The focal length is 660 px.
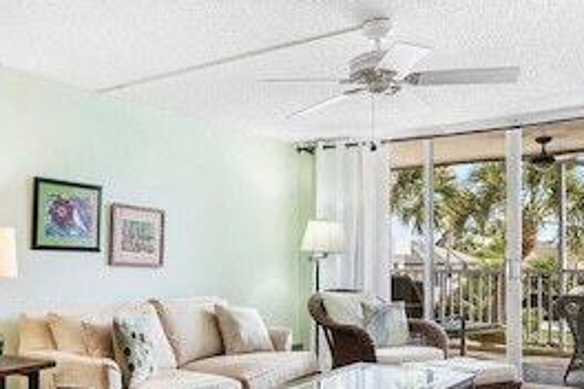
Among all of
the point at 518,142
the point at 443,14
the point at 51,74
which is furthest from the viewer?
the point at 518,142

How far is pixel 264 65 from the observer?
4.03 meters

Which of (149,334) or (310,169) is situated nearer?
(149,334)

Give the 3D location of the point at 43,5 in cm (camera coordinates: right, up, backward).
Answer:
(-115, 86, -303)

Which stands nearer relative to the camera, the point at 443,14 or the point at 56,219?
the point at 443,14

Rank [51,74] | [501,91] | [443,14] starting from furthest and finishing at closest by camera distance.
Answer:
1. [501,91]
2. [51,74]
3. [443,14]

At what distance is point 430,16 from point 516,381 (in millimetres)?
2460

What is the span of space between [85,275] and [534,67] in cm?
312

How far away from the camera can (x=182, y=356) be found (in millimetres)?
4291

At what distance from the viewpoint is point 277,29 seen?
3.44 meters

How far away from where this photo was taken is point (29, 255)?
3909 millimetres

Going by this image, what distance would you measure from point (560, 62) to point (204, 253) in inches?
112

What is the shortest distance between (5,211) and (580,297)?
14.4 ft

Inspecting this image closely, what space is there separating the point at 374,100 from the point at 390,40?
51.7 inches

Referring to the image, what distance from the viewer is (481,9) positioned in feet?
10.9

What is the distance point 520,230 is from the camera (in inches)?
226

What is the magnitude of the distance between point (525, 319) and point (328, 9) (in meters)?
4.09

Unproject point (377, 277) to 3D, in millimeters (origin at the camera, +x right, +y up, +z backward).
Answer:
(758, -783, -6082)

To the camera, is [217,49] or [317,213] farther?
[317,213]

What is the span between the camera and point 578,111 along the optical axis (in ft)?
18.1

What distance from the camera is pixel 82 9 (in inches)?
122

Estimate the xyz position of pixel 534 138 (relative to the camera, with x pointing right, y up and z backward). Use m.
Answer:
(2.02, 0.44, -5.93)

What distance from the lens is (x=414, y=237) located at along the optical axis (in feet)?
20.7
